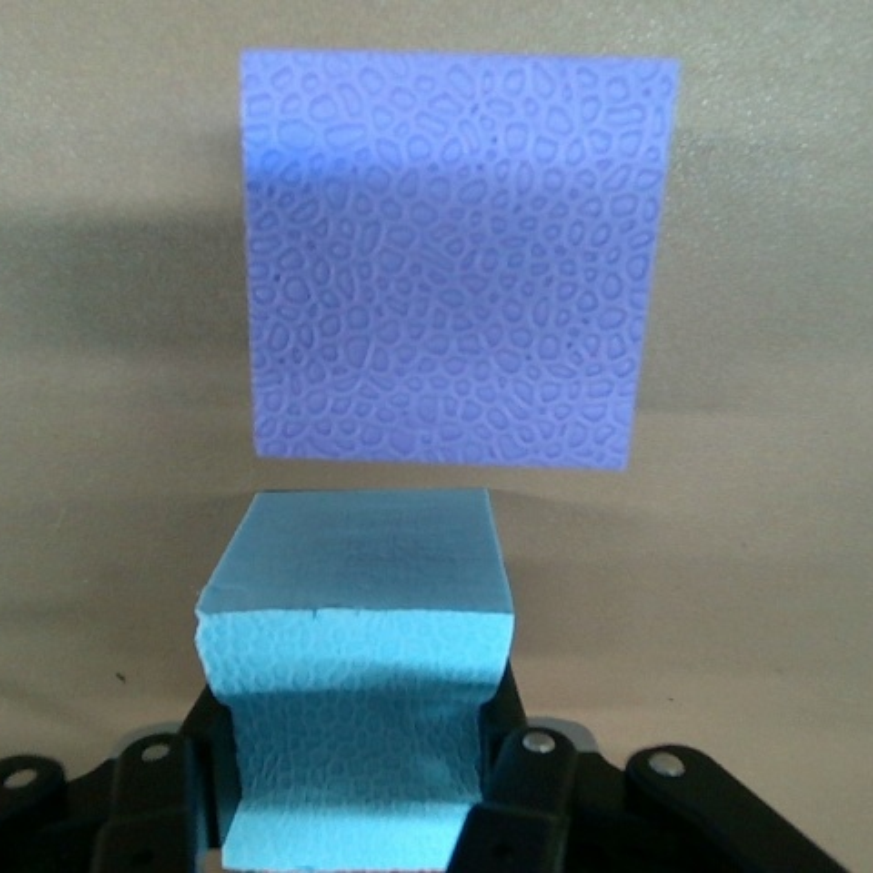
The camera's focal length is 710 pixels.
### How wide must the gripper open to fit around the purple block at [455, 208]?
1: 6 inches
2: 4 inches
2

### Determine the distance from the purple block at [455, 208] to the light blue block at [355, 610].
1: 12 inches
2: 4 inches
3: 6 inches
2

